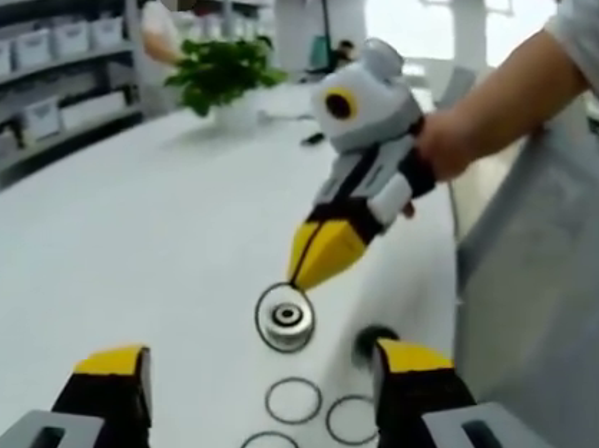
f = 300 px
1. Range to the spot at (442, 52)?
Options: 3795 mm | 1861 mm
3795 mm
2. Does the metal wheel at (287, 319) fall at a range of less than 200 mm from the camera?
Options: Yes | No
No
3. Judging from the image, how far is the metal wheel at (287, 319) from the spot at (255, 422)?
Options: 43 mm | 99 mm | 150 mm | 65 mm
99 mm
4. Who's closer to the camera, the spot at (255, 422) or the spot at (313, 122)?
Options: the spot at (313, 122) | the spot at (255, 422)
the spot at (255, 422)
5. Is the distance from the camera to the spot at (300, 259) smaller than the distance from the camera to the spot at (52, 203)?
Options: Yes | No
Yes
